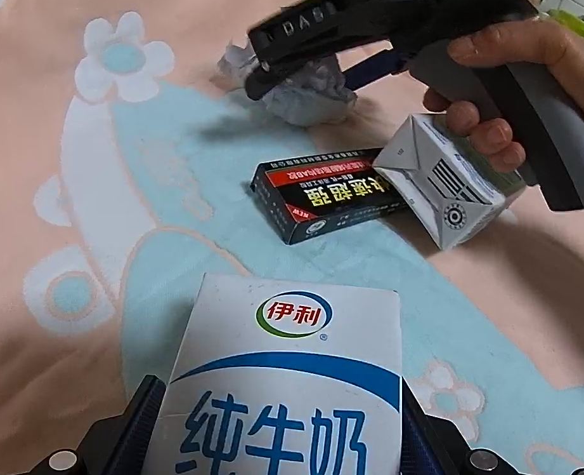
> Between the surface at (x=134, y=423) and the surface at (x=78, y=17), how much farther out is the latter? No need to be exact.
159 mm
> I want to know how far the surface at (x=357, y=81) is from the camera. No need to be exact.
280 mm
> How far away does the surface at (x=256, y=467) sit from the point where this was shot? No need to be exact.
80 mm
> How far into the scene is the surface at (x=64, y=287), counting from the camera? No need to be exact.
157 mm
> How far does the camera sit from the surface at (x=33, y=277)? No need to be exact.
157 mm
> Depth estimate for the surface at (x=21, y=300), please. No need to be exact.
147 mm
